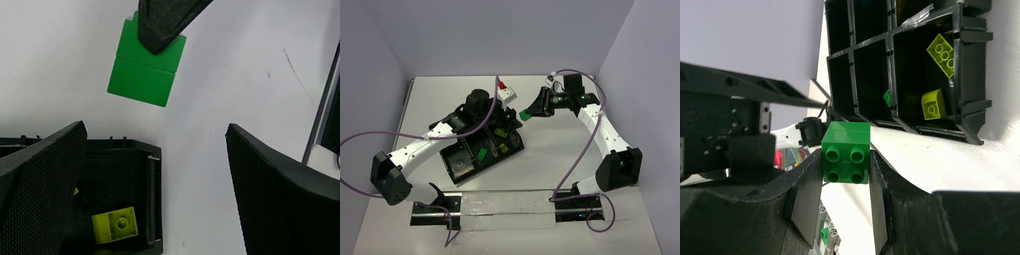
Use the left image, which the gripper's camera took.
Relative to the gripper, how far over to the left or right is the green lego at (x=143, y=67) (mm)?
left 6
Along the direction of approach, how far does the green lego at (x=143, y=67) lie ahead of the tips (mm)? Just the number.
21
